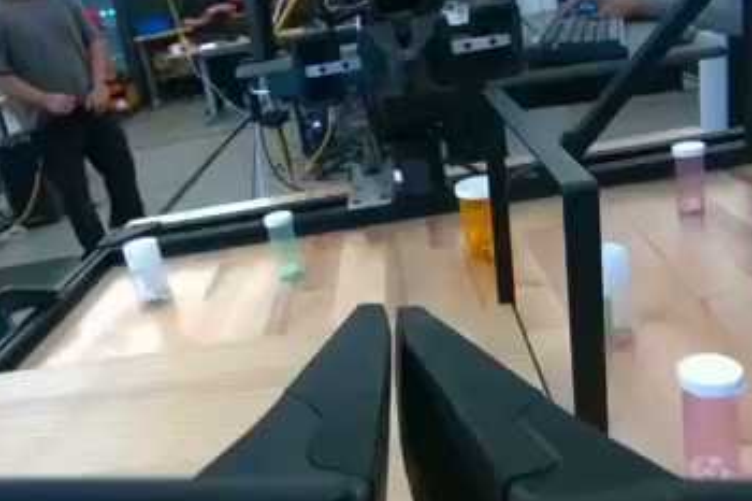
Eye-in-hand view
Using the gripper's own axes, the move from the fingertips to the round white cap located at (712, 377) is 130 millimetres to the right, 88 millimetres down and 122 millimetres forward.
